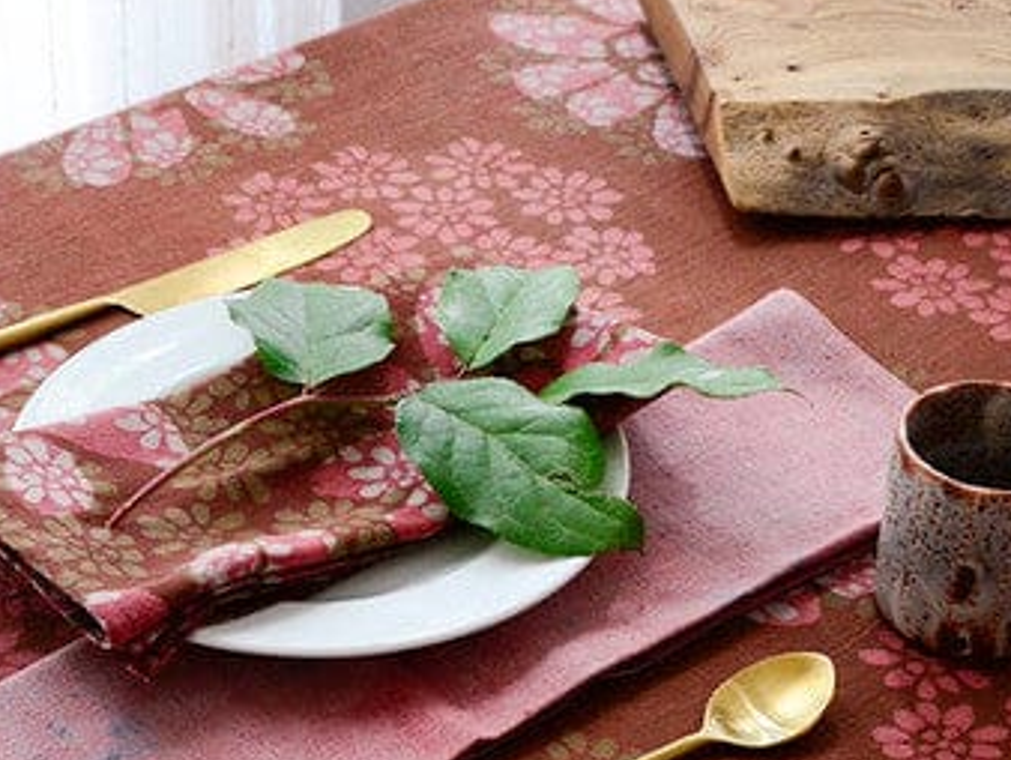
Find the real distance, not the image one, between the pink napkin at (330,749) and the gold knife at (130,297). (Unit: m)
About 0.28 m

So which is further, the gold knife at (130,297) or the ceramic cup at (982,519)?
The gold knife

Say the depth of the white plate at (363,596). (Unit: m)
About 1.33 m

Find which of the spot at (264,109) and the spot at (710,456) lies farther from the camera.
The spot at (264,109)

